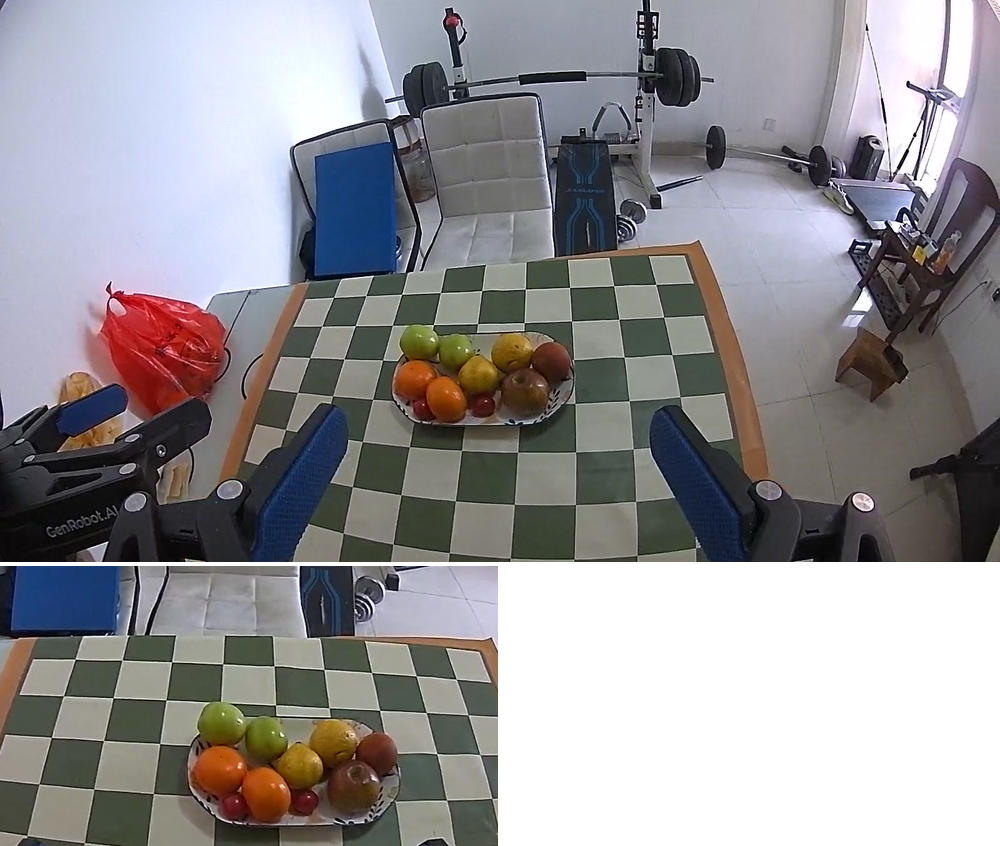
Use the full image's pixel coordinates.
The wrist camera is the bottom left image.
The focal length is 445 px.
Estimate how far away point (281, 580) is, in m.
1.26
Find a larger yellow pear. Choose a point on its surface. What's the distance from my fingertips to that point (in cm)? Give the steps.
Where the fingertips would meet: at (228, 829), depth ~ 13.1 cm
Larger yellow pear: at (335, 740), depth ~ 52.6 cm
Forward = object depth - fingertip depth = 52.6 - 13.1 = 39.5 cm
Right of the fingertips ~ 12.8 cm
Down from the fingertips ~ -0.2 cm
Distance = sqrt(forward**2 + right**2 + down**2) = sqrt(39.5**2 + 12.8**2 + (-0.2)**2) = 41.5 cm
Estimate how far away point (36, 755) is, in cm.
57.0
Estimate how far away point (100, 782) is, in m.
0.55
